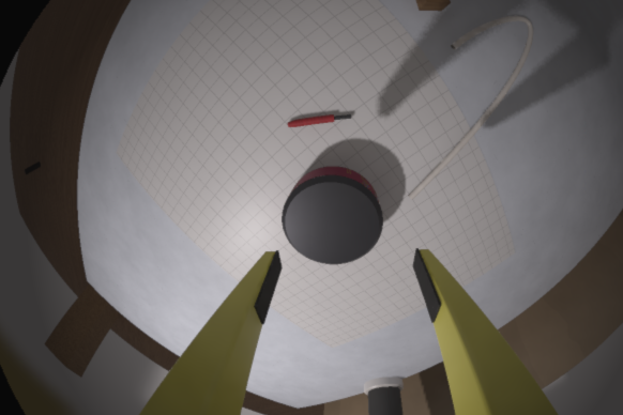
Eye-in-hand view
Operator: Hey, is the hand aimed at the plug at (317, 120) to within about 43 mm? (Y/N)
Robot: N
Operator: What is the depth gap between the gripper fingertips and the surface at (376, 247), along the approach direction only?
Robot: 96 mm
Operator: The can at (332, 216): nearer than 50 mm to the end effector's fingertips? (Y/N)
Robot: N
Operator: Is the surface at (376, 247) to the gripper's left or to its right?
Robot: Right
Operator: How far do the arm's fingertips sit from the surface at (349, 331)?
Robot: 235 mm
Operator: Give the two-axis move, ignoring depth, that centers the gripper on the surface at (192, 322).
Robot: 281 mm left, 244 mm down
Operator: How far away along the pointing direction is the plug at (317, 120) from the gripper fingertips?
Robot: 88 mm
